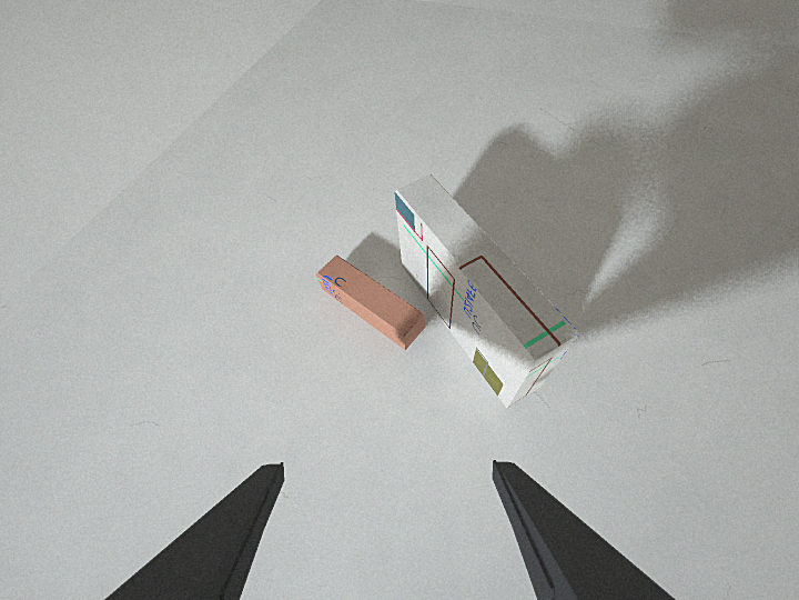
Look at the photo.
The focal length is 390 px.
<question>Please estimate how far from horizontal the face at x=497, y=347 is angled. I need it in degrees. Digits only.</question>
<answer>90</answer>
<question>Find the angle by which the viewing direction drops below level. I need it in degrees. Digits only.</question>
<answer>59</answer>
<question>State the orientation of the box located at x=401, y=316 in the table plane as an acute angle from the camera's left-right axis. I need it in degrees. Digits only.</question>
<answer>40</answer>
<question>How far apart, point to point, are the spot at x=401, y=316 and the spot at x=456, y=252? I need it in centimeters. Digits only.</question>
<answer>4.4</answer>
